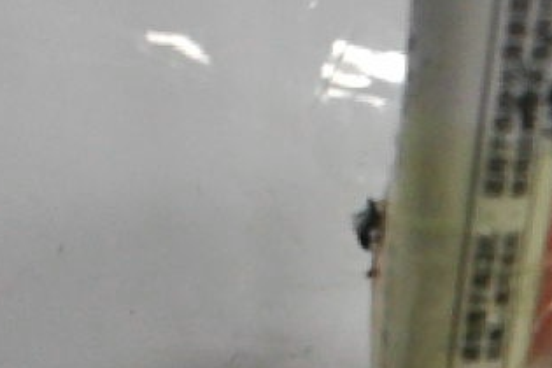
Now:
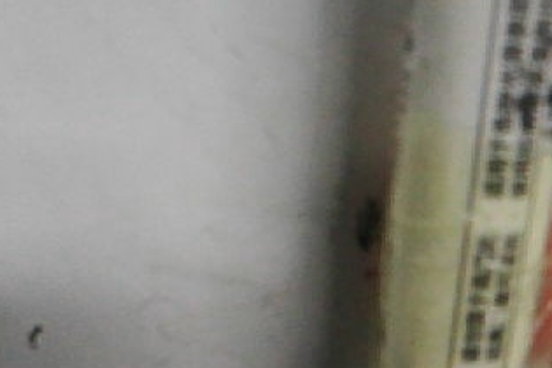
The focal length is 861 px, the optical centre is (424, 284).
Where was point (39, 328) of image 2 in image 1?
out of view
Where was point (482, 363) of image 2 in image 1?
moved
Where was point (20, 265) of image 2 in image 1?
[151, 343]
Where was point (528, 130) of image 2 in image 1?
moved
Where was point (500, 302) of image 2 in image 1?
moved
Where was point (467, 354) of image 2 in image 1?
moved
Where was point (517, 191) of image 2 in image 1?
moved
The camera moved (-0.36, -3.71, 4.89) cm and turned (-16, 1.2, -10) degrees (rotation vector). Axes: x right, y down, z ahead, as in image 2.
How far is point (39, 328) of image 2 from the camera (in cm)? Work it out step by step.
Match in image 1: out of view, so can't triangulate
Depth ≈ 9.7 cm
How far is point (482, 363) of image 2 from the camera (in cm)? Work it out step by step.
Match in image 1: it moved, so can't triangulate
Depth ≈ 8.5 cm
